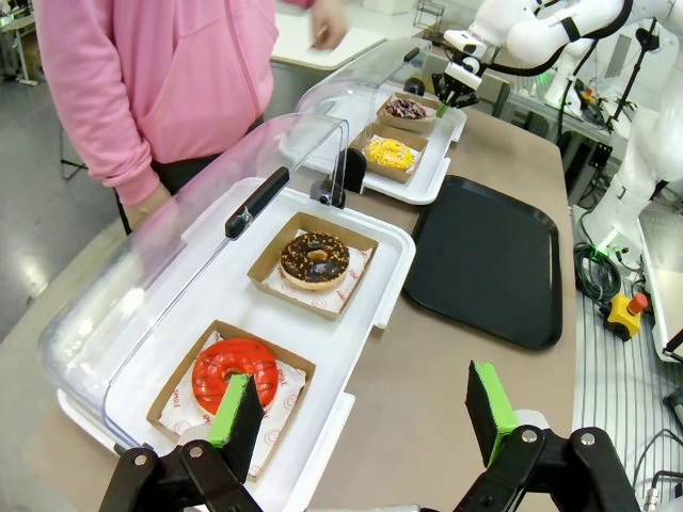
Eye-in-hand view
The spot at <221, 201> is at a depth of 33.4 cm.
distance from the spot at <172, 363> to the spot at <221, 201> is roughly 20.0 cm
The spot at <50, 142> sits 192.8 cm from the camera.
When the spot at <161, 485> and the spot at <172, 363> are compared by camera distance, the farther is the spot at <172, 363>.
The camera sees the spot at <355, 493> at a depth of 34.4 cm.
